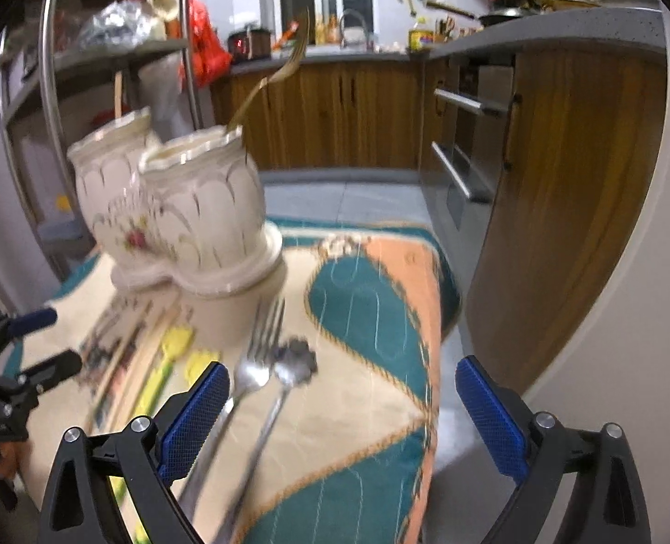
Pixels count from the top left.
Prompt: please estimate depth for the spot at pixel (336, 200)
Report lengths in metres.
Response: It's roughly 1.479 metres from the lens.

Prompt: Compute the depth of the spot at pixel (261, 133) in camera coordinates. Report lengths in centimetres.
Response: Approximately 149.5 centimetres.

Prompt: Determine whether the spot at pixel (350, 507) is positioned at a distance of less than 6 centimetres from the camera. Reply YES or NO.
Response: NO.

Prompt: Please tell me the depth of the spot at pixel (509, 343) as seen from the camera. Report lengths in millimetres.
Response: Estimated at 434 millimetres.

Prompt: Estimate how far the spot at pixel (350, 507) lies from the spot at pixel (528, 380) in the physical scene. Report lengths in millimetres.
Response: Straight line: 389 millimetres.

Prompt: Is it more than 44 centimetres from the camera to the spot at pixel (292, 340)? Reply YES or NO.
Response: NO.

